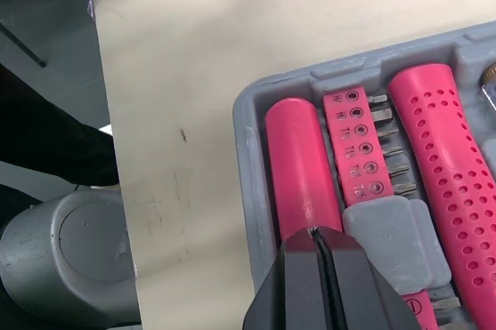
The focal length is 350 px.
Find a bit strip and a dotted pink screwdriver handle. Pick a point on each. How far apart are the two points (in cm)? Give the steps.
Bit strip: pixel (363, 143), depth ≈ 12.4 cm
Dotted pink screwdriver handle: pixel (456, 196), depth ≈ 11.1 cm
Offset across the image ≈ 3.3 cm
Depth offset = 12.4 − 11.1 = 1.3 cm
Straight-line distance = √(offset across the image² + depth offset²) = √(3.3² + 1.3²) = 3.5 cm
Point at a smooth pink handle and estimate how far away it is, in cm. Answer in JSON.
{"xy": [299, 171], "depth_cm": 11.7}
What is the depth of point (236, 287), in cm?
12.4
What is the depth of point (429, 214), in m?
0.11
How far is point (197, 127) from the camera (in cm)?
14.8
